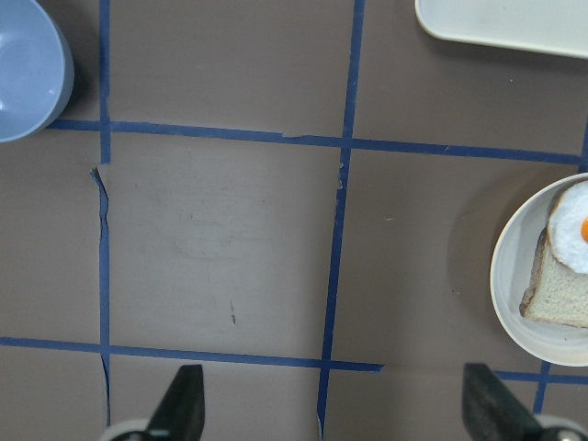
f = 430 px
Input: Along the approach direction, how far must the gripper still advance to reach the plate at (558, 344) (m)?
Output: Approximately 0.281 m.
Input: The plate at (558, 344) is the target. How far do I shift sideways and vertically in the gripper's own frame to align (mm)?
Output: Right 262 mm, down 104 mm.
